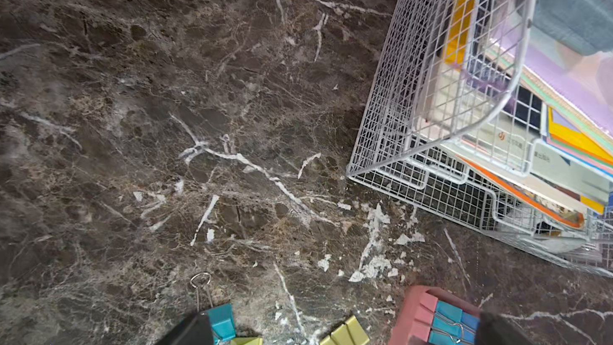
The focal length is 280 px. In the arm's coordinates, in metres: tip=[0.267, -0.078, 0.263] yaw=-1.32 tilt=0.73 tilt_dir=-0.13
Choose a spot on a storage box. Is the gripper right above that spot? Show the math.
Storage box: pixel (401, 336)
Spot straight below the gripper: (275, 257)
Error right in the image ≈ 0.149 m
Error up in the image ≈ -0.087 m
Image right, in the arm's axes = (cos(yaw), sin(yaw)) = (cos(-1.32), sin(-1.32)) = (0.248, -0.969)
Image up, in the arm's axes = (-sin(yaw), cos(yaw)) = (0.969, 0.248)
Move = error right × image right + error up × image up = 0.149 × (0.248, -0.969) + (-0.087) × (0.969, 0.248) = (-0.047, -0.166) m
New position = tip + move = (0.267, -0.078) + (-0.047, -0.166) = (0.220, -0.244) m
Length of the move = √((-0.047)² + (-0.166)²) = 0.173 m
Lined up (within 0.02 m)? 0.173 ≥ 0.02, so no
